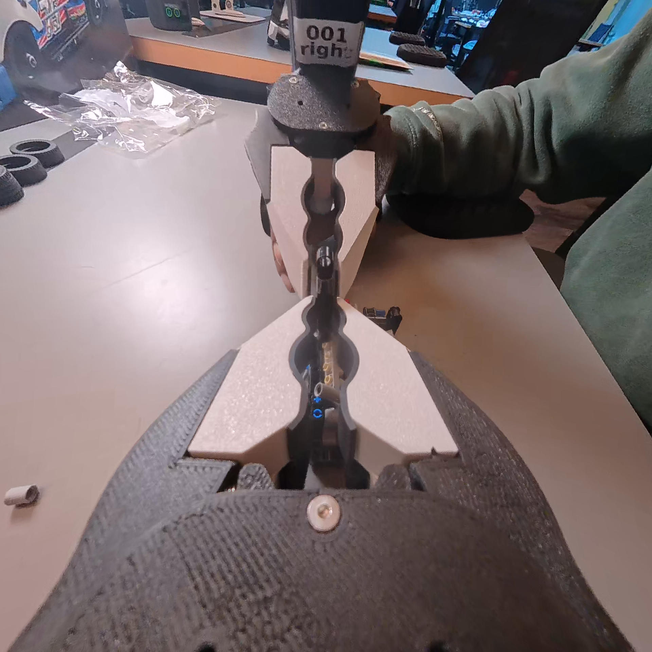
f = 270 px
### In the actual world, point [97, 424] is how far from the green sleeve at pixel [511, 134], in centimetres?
44

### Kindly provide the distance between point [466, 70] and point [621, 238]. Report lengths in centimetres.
120

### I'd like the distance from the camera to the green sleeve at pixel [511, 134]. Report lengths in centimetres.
29

